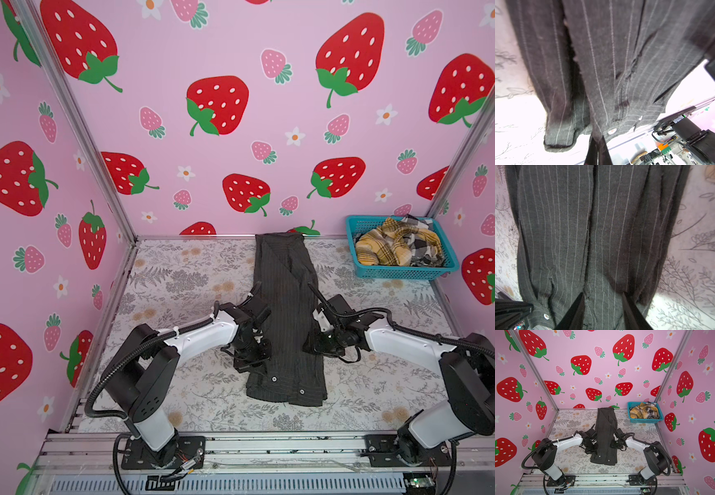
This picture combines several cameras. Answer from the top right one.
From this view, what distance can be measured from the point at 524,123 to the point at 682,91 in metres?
0.317

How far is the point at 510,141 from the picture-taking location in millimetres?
97

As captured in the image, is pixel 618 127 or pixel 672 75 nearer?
pixel 672 75

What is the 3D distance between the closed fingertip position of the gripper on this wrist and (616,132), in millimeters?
91

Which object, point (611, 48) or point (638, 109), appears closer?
point (611, 48)

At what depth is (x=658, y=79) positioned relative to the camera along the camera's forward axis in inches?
4.25

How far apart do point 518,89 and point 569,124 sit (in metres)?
0.053

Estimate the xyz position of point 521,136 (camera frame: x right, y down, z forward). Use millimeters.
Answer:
(-100, 60, 100)

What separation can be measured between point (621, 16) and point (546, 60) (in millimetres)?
52

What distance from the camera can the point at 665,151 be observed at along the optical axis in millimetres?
661

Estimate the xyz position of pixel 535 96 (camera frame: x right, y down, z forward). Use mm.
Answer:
(-65, 13, 82)

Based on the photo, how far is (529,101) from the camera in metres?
0.081

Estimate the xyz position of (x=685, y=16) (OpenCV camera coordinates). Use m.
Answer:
(0.058, -0.044, 0.074)

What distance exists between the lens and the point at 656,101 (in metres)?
0.166

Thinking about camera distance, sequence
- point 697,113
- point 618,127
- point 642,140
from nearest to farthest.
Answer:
point 618,127 → point 642,140 → point 697,113

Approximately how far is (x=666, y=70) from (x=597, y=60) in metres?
0.087

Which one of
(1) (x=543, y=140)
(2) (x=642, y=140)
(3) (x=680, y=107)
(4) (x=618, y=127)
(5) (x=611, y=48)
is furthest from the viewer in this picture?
(2) (x=642, y=140)

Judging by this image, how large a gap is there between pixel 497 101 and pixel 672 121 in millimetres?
457

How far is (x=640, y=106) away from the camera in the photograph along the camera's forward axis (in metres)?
0.140

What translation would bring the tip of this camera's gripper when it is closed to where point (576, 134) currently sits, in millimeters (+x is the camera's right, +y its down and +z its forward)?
(-31, 11, 29)

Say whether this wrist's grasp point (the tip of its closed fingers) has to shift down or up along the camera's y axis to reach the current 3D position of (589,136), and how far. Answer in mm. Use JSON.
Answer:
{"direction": "down", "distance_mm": 43}

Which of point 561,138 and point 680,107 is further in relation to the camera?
point 680,107

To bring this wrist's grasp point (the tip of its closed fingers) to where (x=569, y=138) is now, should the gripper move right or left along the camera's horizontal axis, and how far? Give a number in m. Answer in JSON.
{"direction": "left", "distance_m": 0.032}

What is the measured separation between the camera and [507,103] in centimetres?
7.3

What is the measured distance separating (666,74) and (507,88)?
0.516 feet

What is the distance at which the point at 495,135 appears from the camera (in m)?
0.084

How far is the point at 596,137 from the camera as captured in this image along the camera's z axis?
0.273 feet
